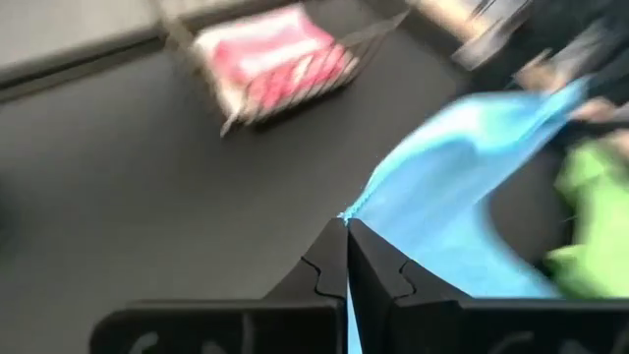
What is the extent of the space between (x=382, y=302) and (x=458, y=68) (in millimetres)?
659

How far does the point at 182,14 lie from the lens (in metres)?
0.513

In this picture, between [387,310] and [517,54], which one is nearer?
[387,310]

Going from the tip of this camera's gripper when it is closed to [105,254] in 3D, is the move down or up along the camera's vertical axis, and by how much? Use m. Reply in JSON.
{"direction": "down", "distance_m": 0.057}

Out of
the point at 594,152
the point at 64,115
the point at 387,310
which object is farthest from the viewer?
the point at 594,152

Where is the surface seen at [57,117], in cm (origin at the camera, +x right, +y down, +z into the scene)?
(-32.4, -7.8, 39.3)

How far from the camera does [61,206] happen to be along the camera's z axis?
1.107 ft

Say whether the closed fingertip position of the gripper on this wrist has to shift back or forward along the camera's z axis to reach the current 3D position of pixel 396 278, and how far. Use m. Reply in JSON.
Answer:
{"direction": "back", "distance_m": 0.044}

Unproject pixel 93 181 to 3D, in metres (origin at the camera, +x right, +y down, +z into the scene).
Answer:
(-0.254, 0.002, 0.359)

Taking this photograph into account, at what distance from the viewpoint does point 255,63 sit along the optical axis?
44.5cm

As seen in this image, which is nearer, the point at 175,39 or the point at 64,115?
the point at 64,115

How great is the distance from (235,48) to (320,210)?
260 millimetres

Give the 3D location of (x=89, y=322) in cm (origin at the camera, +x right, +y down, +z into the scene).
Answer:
(-20.9, 13.1, 29.0)

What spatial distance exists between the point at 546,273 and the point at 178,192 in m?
0.483

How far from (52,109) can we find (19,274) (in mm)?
211

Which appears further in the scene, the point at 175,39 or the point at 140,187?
the point at 175,39

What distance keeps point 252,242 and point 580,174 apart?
1.623 ft

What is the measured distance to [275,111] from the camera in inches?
17.93

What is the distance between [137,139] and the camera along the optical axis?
39.9 centimetres

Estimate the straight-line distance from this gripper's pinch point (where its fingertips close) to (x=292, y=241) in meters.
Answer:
0.270

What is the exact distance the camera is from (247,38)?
1.533 feet

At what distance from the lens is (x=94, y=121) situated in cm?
40.0

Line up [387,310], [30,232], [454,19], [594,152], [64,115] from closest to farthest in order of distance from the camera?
[387,310] → [30,232] → [64,115] → [594,152] → [454,19]

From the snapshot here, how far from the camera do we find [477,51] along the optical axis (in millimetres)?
619

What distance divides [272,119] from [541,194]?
0.428 metres

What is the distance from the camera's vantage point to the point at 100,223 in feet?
1.104

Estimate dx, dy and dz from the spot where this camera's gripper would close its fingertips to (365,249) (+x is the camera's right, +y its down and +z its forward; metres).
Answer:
(0.002, -0.001, -0.029)
